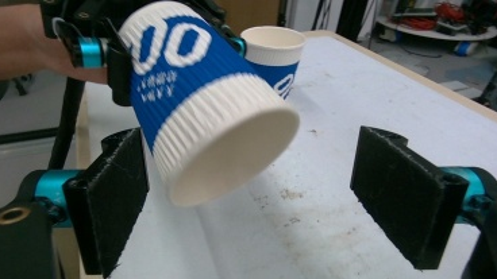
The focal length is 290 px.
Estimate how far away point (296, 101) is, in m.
0.424
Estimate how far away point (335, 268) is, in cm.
22.5
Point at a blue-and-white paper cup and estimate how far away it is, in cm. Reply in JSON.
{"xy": [219, 124], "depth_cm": 11.8}
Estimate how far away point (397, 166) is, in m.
0.084
